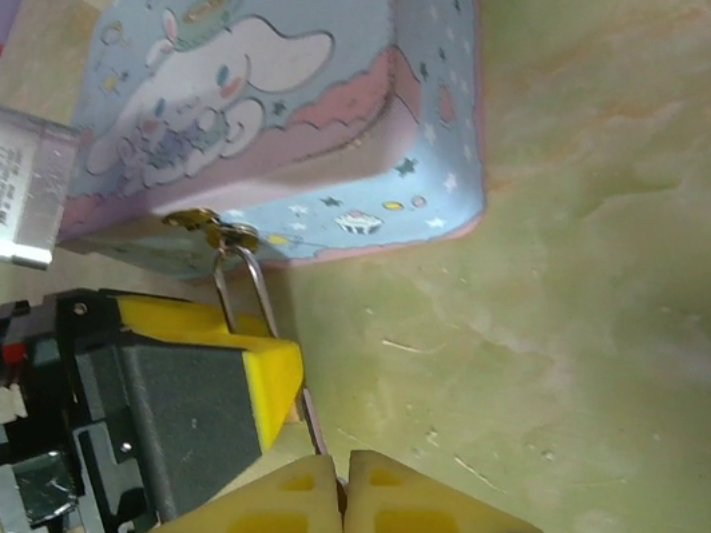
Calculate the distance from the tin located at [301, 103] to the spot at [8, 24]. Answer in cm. 75.4
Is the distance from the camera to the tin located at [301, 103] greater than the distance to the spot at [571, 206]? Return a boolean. false
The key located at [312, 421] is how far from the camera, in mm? 190
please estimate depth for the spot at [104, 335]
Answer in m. 0.153
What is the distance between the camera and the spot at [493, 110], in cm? 20.1
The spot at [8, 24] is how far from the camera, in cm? 68.2
